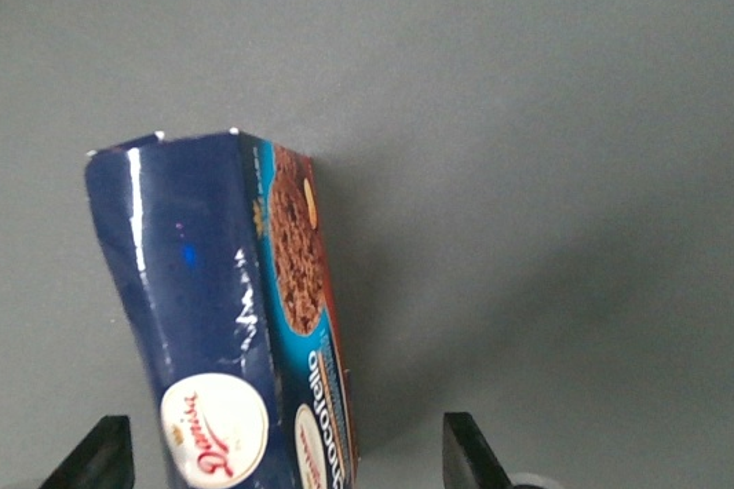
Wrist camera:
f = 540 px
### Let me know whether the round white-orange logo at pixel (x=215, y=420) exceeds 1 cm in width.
Yes.

